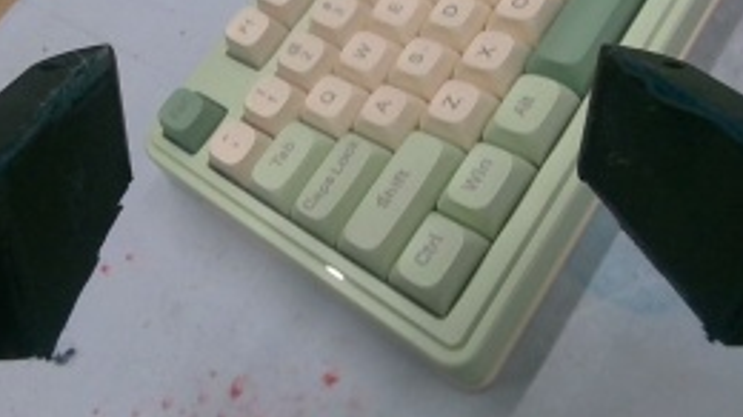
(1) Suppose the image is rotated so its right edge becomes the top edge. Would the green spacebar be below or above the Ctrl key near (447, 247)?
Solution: above
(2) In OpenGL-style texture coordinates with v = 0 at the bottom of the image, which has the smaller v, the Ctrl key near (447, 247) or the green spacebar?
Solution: the Ctrl key
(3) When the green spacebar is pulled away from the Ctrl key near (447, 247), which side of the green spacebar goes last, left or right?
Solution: left
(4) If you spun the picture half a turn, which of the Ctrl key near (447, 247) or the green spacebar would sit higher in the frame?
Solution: the Ctrl key
